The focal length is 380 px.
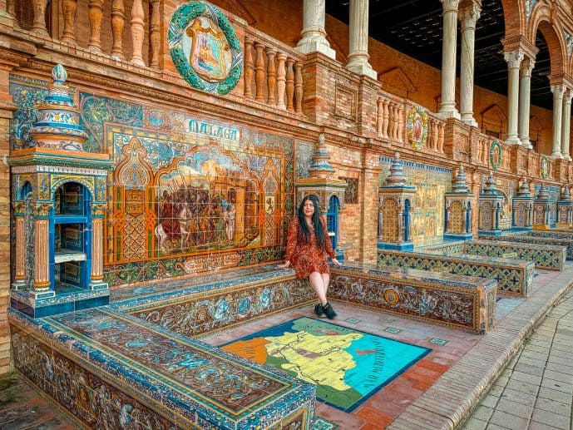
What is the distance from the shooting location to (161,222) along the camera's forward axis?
4.79 meters

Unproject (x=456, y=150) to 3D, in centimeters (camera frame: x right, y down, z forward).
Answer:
(518, -197, 1160)

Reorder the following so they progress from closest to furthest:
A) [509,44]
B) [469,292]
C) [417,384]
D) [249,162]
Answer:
[417,384] < [469,292] < [249,162] < [509,44]

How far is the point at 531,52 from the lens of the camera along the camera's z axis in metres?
15.2

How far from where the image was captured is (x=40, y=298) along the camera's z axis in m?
3.18

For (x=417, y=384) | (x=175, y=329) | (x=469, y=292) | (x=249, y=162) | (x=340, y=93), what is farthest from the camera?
(x=340, y=93)

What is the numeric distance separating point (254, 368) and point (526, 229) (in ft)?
57.5

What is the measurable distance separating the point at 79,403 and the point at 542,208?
2125cm

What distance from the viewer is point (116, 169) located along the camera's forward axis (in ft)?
14.1

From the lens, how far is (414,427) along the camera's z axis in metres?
2.70

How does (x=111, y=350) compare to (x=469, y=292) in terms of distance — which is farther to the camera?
(x=469, y=292)

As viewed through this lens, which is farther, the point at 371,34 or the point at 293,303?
the point at 371,34

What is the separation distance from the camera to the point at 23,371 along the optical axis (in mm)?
3326

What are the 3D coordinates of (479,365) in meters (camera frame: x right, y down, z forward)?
(1.90, 1.48, 3.77)

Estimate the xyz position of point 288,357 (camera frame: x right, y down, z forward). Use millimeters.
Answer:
(17, 1470, 3945)

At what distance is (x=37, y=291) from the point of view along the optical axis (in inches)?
126

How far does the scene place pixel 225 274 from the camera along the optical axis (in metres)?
5.41

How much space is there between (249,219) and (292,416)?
4.15 metres

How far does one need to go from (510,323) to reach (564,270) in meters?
6.33

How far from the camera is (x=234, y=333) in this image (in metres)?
4.55

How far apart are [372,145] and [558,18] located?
15387 mm

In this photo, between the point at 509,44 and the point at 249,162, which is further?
the point at 509,44

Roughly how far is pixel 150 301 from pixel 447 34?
1148 centimetres
